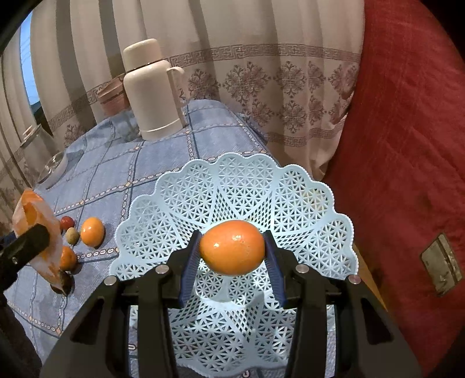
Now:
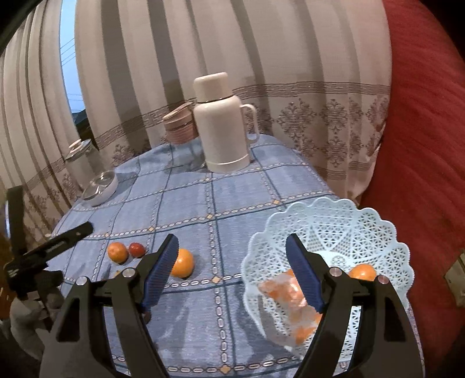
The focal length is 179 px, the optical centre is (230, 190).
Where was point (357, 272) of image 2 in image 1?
hidden
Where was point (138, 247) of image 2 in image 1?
[67, 220]
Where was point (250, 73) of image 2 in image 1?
[195, 38]
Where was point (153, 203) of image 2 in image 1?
[87, 177]
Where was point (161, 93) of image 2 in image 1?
[105, 69]
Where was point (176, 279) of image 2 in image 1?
[90, 248]
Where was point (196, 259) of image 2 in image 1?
[108, 228]
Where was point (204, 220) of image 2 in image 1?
[122, 188]
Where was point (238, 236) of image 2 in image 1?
hidden
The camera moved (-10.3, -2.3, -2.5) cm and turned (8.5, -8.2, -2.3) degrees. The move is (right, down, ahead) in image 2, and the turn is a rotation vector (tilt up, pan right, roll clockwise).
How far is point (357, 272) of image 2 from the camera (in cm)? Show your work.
Same point in image 1: hidden, so can't triangulate
Estimated depth ≈ 15.7 cm
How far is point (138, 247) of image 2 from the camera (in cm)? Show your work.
Same point in image 1: (67, 220)
Lens distortion: too large to triangulate
Estimated depth ≈ 27.4 cm
